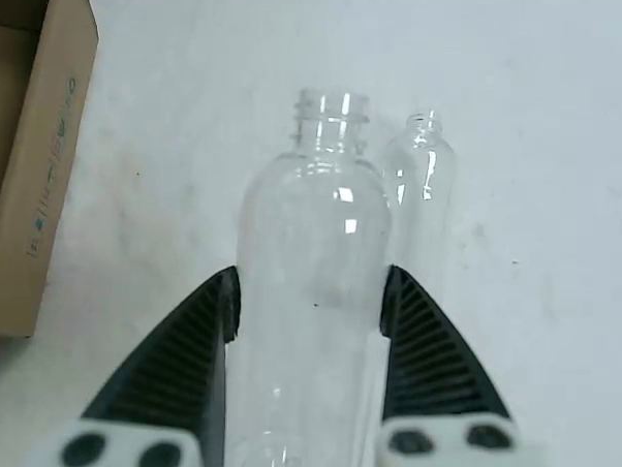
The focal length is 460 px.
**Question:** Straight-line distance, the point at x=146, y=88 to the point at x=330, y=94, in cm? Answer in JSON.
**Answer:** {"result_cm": 10.1}

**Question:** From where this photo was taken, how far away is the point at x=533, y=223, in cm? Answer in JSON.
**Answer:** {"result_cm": 27.3}

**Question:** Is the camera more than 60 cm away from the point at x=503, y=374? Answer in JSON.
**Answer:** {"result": false}

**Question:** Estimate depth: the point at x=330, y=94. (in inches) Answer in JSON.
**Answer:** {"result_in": 10.7}

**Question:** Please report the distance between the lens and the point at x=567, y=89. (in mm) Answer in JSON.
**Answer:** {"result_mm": 305}

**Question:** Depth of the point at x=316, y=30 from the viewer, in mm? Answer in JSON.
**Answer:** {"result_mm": 283}

